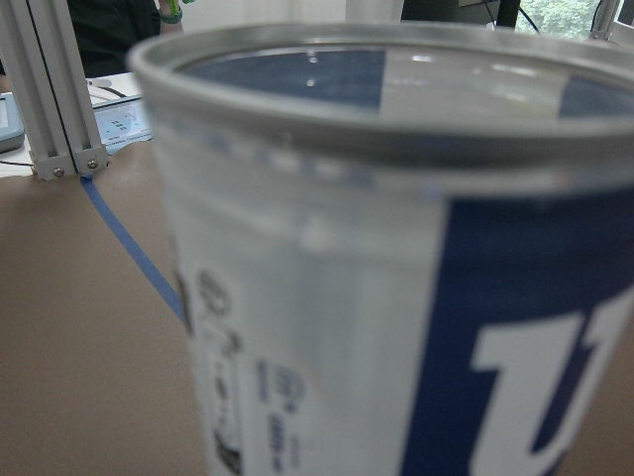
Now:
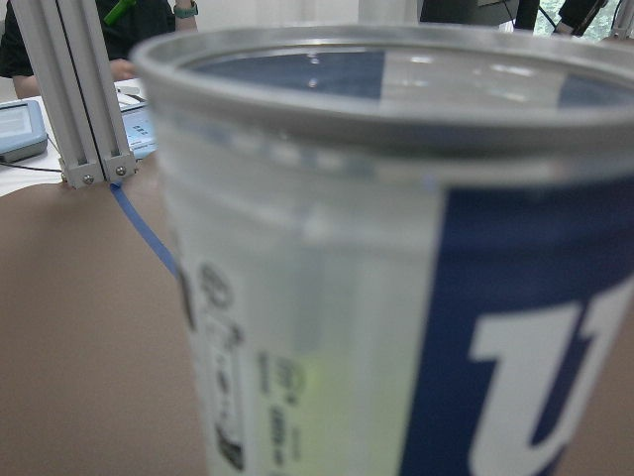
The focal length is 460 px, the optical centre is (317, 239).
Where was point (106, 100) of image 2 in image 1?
[76, 93]
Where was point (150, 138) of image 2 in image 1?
[128, 133]
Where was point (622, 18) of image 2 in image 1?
[601, 21]
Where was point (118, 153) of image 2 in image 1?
[89, 146]
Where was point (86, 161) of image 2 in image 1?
[56, 153]
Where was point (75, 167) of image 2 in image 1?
[45, 159]
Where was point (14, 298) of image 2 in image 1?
out of view
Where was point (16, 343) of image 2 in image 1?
out of view
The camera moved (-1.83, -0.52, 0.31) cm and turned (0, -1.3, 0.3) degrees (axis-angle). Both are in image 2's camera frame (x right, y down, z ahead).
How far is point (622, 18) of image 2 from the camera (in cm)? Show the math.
In image 1: (601, 21)
Lens distortion: small
Without the rotation = (601, 21) rotated by (0, 1.3, -0.3) degrees = (614, 16)
Parallax in x = 614 - 622 = -8 px, too small to triangulate
Depth ≈ 105.9 cm
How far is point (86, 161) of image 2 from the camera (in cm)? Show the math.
In image 1: (56, 153)
Lens distortion: small
Without the rotation = (56, 153) rotated by (0, 1.3, -0.3) degrees = (69, 155)
Parallax in x = 69 - 86 = -17 px
Pixels from centre = 69 - 317 = -248 px
Depth = (focal length * move right - pixels from centre * move ahead) / parallax = (460 * (-1.83) - (-248) * 0.31) / (-17) = (-841.8 - (-76.88)) / (-17) = -764.92 / (-17) = 45.0 cm
